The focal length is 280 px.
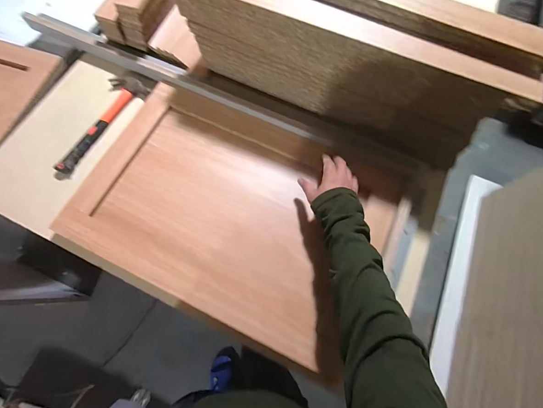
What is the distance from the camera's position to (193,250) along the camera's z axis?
53.9cm

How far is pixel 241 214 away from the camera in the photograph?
56.4 centimetres

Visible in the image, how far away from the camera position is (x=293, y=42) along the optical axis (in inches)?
18.99

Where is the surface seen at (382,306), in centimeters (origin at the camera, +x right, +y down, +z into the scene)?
(13.0, 12.0, 33.7)

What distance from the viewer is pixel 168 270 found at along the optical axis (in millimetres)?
525

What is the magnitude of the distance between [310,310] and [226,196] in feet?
0.87

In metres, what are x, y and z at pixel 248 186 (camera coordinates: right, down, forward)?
(-0.048, -0.036, 0.574)

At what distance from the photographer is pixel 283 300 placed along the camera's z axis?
520 mm

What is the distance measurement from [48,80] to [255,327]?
74.2 centimetres

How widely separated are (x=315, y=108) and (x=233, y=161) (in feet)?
0.69

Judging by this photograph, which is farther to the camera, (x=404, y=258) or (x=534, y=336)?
(x=534, y=336)

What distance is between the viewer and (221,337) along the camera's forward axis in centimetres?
124.4

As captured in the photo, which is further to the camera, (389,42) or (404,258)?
(404,258)

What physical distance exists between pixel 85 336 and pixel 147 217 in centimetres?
95.8

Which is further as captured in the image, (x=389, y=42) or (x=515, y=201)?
(x=515, y=201)

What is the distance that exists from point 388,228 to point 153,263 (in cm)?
44.7

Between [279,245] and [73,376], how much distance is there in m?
1.17

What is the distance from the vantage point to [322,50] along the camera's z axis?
0.47 meters

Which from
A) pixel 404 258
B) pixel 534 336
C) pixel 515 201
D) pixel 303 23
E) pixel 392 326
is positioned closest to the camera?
pixel 392 326

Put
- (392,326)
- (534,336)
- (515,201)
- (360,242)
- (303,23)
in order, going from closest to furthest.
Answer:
(392,326) → (360,242) → (303,23) → (534,336) → (515,201)

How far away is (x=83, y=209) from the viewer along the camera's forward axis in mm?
543

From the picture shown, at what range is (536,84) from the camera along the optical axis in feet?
1.27

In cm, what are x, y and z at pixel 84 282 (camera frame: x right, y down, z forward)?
(-86.2, 35.8, 130.4)
